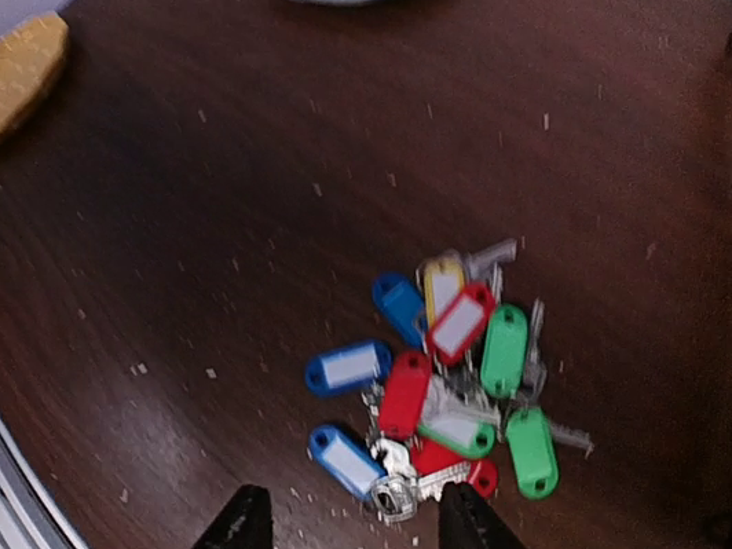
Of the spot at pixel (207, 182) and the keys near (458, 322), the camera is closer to the keys near (458, 322).
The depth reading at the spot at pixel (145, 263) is 29.4 cm.
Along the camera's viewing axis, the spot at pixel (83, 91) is 36.9 cm out.
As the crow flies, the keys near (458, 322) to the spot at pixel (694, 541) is 19.5 cm.
